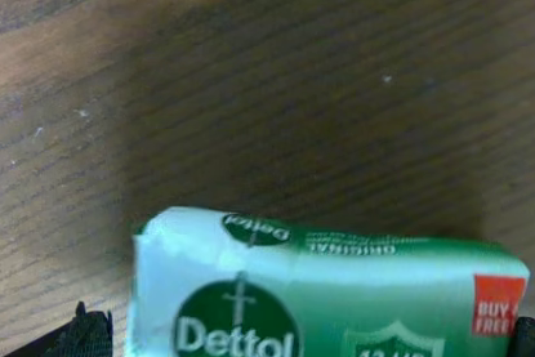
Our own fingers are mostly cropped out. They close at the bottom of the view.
(1) vertical gripper-frame offset to the green Dettol soap bar located at (x=325, y=328) (centimetres)?
Solution: Looks like 1.0 centimeters up.
